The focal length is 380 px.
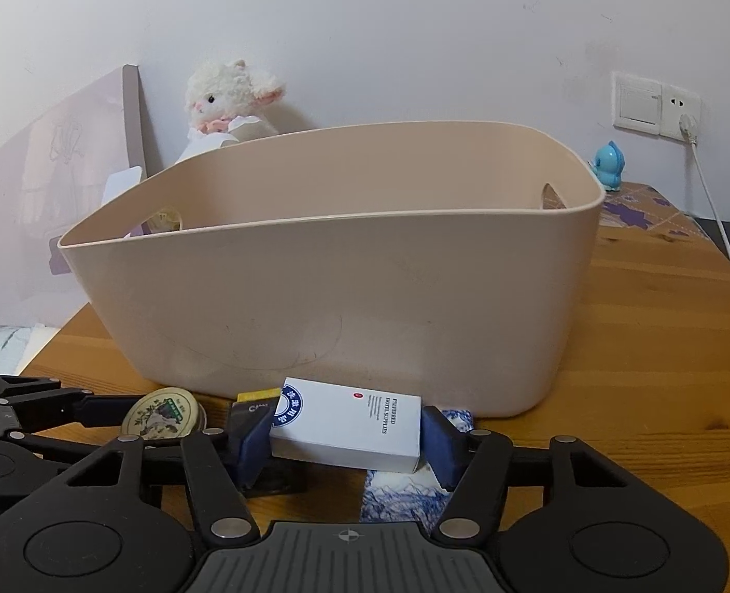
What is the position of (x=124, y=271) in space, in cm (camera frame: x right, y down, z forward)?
(-11.2, -1.4, 15.7)

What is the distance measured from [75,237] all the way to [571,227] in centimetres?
26.7

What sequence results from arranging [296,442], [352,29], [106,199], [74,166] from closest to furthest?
[296,442], [106,199], [352,29], [74,166]

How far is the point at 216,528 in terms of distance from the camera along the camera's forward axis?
0.053 meters

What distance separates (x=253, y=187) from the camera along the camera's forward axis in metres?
0.337

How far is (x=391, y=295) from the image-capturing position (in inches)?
5.44

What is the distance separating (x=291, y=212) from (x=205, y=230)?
8.62 inches

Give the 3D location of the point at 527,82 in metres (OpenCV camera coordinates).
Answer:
(0.237, -0.315, 0.468)

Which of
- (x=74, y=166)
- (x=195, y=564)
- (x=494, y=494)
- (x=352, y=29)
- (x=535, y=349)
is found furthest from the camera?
(x=74, y=166)

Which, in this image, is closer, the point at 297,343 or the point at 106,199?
the point at 297,343

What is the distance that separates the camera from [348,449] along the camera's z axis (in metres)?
0.124

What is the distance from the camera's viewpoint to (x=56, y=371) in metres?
0.269

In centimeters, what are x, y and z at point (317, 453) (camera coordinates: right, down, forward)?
(-1.6, 5.4, 12.6)

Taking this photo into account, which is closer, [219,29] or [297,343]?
[297,343]

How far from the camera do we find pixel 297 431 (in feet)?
0.417

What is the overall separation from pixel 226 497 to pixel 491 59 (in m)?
0.589

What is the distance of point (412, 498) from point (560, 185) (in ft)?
0.608

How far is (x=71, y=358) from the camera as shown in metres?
0.284

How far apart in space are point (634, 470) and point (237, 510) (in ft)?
0.617

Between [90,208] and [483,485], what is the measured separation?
2.696 ft

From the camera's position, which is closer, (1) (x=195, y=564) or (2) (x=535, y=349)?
(1) (x=195, y=564)

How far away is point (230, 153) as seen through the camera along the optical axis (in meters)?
0.321

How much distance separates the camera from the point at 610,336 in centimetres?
23.0
